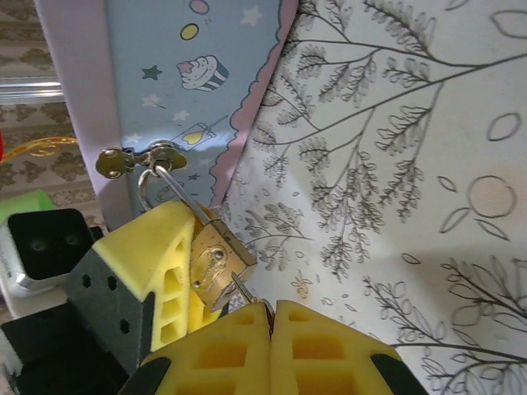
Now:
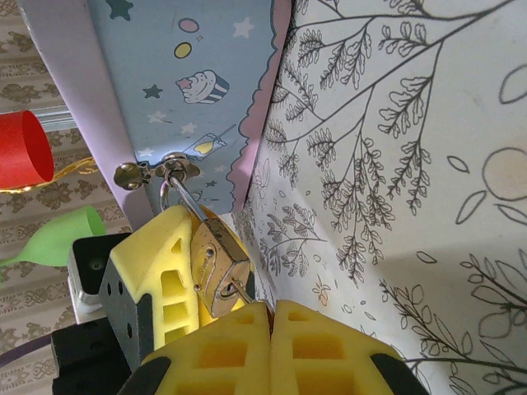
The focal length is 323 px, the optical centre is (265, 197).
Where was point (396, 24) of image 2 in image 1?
[401, 58]
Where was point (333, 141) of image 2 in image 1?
[328, 150]
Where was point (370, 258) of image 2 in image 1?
[356, 257]
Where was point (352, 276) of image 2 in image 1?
[335, 272]
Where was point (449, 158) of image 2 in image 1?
[439, 178]
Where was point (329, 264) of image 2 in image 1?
[312, 260]
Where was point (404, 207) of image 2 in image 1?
[394, 215]
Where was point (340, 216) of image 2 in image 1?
[328, 218]
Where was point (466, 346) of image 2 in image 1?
[440, 333]
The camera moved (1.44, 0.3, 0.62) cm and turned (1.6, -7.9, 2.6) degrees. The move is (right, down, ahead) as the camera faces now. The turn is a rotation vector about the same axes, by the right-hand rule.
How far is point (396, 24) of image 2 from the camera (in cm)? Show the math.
Same point in image 1: (401, 58)
Lens distortion: small
Without the rotation = (401, 58) rotated by (-1.6, 7.9, -2.6) degrees = (448, 52)
Shift in x = 448 − 396 = 52 px
Pixels from centre = 448 − 265 = 183 px
Depth = (focal length × move right − pixels from centre × move ahead) ÷ shift = (323 × 1.44 − 183 × 0.62) ÷ 52 = (465.12 − 113.46) ÷ 52 = 351.66 ÷ 52 = 6.8 cm
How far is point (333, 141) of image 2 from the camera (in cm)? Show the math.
Same point in image 1: (328, 150)
Lens distortion: small
Without the rotation = (328, 150) rotated by (-1.6, 7.9, -2.6) degrees = (373, 154)
Shift in x = 373 − 333 = 40 px
Pixels from centre = 373 − 265 = 108 px
Depth = (focal length × move right − pixels from centre × move ahead) ÷ shift = (323 × 1.44 − 108 × 0.62) ÷ 40 = (465.12 − 66.96) ÷ 40 = 398.16 ÷ 40 = 10.0 cm
